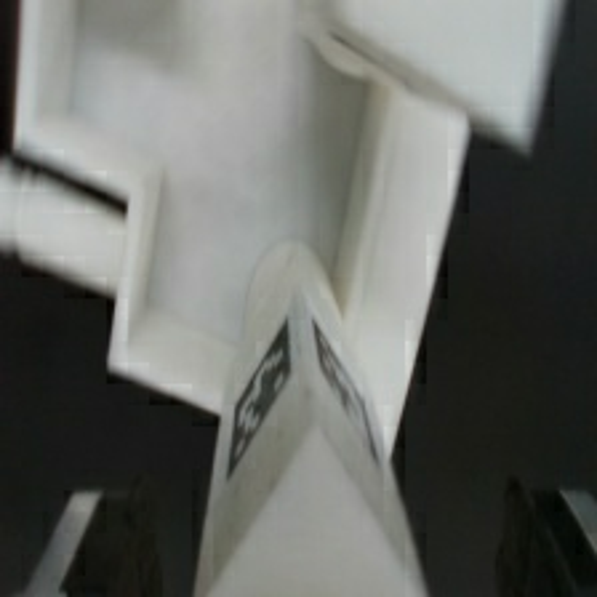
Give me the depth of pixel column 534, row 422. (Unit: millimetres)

179 mm

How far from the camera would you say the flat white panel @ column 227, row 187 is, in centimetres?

14.8 cm

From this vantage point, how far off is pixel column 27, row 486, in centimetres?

16.3 cm

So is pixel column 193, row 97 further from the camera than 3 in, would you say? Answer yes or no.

yes

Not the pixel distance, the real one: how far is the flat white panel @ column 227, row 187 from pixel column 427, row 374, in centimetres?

8.9 cm

